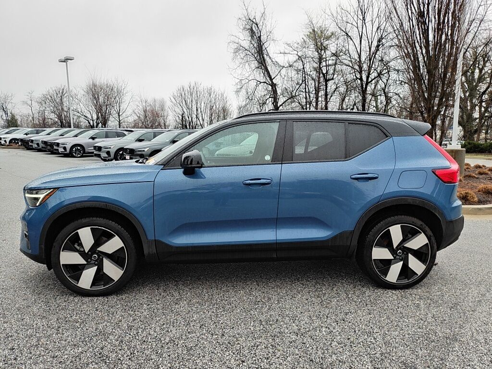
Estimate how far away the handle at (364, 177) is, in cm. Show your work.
Edges: (350, 177), (378, 176)
True span ≈ 24.8 cm
Apparent span = √((378 - 350)² + (177 - 176)²) = 28 px
Focal length ≈ 360 px
Distance from the camera = focal length · true span / apparent span = 360 · 24.8 / 28 = 318.9 cm
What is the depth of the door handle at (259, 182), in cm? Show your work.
Edges: (242, 182), (272, 181)
True span ≈ 25.2 cm
Apparent span = √((272 - 242)² + (182 - 181)²) = 30 px
Distance from the camera = focal length · true span / apparent span = 360 · 25.2 / 30 = 302.4 cm
